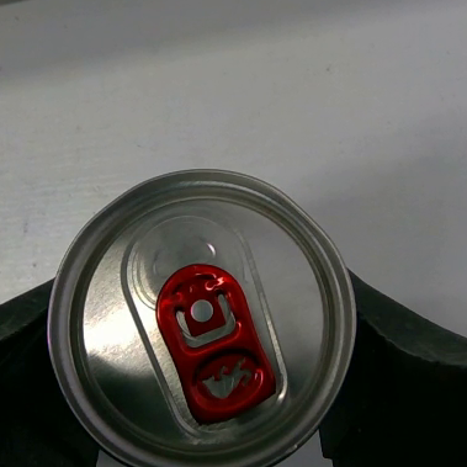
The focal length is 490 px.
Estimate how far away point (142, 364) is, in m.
0.080
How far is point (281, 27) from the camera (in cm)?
28.8
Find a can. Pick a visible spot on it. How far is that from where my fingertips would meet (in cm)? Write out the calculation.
Where the fingertips would meet: at (214, 253), depth: about 14.9 cm
Can: at (203, 307), depth: about 8.2 cm
Ahead = object depth - fingertip depth = 8.2 - 14.9 = -6.7 cm
Right of the fingertips: about 0.1 cm
Down from the fingertips: about 0.1 cm
Total distance = sqrt(ahead^2 + right^2 + down^2) = sqrt((-6.7)^2 + 0.1^2 + 0.1^2) = 6.7 cm
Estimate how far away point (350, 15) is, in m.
0.287
